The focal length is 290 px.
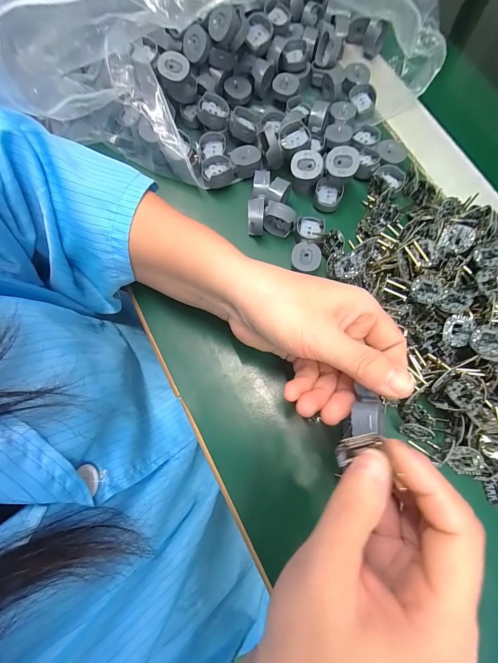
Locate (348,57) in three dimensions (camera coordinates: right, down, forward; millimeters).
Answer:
(107, -286, 332)

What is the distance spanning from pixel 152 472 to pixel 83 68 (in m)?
0.336

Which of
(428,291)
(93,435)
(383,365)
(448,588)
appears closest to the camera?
(448,588)

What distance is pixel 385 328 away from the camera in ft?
0.576

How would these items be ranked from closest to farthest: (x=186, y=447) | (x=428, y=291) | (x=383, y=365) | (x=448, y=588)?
(x=448, y=588) < (x=383, y=365) < (x=428, y=291) < (x=186, y=447)

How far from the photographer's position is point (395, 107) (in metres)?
0.316

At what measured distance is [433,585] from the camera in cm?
9.4

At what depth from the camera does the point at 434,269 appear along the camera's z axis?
0.234 metres

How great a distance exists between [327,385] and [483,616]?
0.717 ft

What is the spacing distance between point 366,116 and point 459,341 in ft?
0.811

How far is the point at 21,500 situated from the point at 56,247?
169 mm

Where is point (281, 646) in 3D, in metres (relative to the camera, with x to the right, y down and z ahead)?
(0.013, 0.127, 0.107)

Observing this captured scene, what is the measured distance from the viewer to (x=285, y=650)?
10.5cm

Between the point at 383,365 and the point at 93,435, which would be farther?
the point at 93,435

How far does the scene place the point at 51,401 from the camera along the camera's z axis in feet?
0.519

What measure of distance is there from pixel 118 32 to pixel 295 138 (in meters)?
0.160

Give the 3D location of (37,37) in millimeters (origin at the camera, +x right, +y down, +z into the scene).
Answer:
(-174, -241, 274)

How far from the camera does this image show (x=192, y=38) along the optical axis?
0.300 m

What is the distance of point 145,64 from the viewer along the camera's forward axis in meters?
0.282

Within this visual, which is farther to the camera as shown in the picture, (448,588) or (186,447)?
(186,447)

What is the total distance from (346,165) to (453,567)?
28.3cm

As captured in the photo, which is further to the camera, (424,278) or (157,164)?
(157,164)

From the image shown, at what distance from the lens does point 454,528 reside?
98 mm
